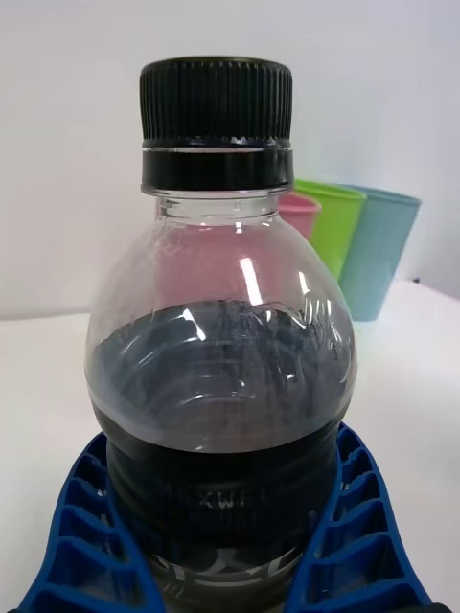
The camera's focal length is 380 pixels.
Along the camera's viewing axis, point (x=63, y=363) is 0.44 meters out.
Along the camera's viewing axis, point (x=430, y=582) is 0.27 meters out.
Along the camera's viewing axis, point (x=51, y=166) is 0.46 meters out.
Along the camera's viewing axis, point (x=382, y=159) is 0.74 meters out.
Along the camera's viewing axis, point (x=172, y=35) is 0.47 meters out.
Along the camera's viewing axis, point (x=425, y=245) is 0.95 meters out.
